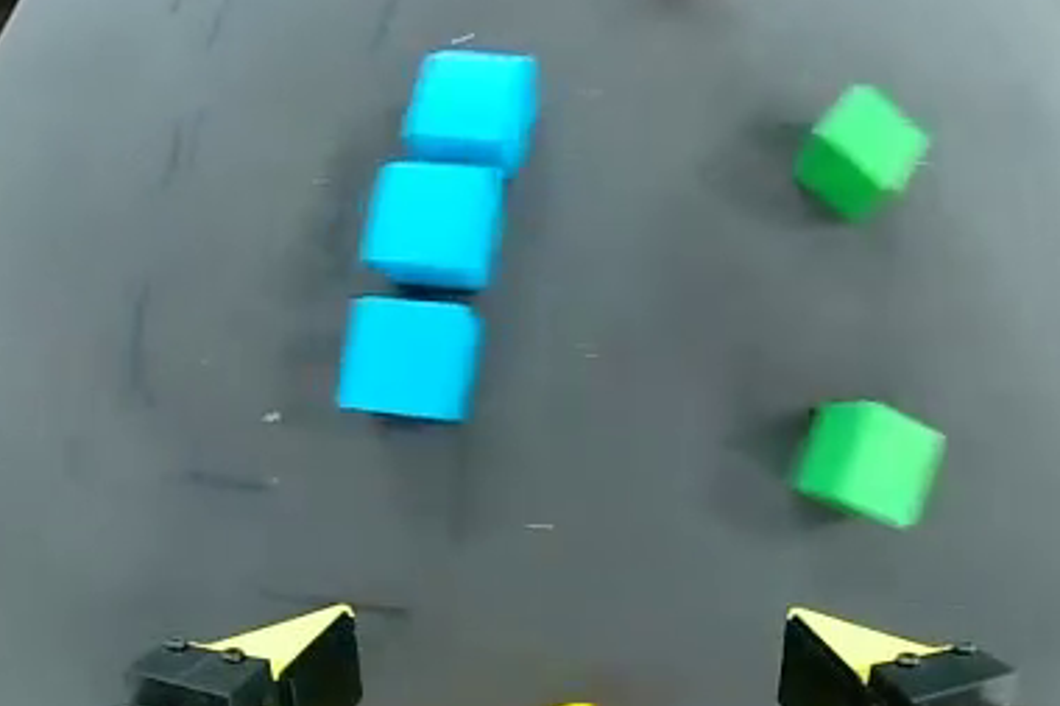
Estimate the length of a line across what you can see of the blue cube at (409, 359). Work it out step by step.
True size ≈ 3.0 cm
Opposite edges: (402, 417), (416, 303)
Size in the image = sqrt((416 - 402)^2 + (417 - 303)^2) = 115 px
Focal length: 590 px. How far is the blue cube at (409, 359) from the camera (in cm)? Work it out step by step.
Distance = focal length * true size / size in the image = 590 * 3.0 / 115 = 15.4 cm
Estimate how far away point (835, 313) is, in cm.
18.4
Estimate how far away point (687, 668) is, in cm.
17.6
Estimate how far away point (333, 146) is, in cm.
18.1
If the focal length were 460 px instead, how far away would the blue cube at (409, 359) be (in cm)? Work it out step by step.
Distance = focal length * true size / size in the image = 460 * 3.0 / 115 = 12.0 cm
